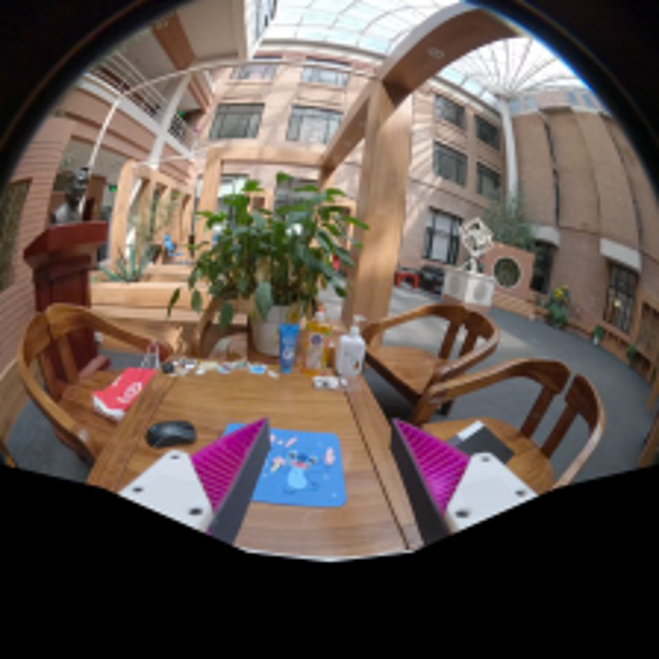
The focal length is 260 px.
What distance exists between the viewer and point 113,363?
1.473 metres

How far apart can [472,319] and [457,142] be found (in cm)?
880.8

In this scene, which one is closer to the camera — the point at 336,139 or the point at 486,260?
the point at 336,139

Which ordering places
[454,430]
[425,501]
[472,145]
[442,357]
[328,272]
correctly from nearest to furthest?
[425,501] < [454,430] < [328,272] < [442,357] < [472,145]

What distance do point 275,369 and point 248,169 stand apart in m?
7.399

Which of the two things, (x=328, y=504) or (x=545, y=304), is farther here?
(x=545, y=304)

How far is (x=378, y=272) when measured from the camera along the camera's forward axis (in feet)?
6.146

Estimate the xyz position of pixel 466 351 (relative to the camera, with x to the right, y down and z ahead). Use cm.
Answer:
(83.8, 14.0, 142.3)

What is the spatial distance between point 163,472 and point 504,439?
112.0cm

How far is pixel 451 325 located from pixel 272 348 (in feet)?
3.675

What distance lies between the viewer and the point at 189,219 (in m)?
6.488

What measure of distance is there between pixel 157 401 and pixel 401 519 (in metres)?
0.615

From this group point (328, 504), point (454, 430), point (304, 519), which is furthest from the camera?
point (454, 430)

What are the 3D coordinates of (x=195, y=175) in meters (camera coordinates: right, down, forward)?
(-4.180, -4.786, 6.117)

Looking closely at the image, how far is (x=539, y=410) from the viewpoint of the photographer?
77.7cm

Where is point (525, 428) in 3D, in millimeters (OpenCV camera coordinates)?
(874, 445, 827)

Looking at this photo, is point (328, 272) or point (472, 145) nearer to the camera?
point (328, 272)

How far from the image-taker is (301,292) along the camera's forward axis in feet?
4.099

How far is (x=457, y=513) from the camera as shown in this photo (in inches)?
2.35

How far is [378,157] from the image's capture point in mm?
1574

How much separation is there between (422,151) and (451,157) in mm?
1191

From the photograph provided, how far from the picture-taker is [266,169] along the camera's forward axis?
6.140m

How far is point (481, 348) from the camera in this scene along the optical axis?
1.127 m
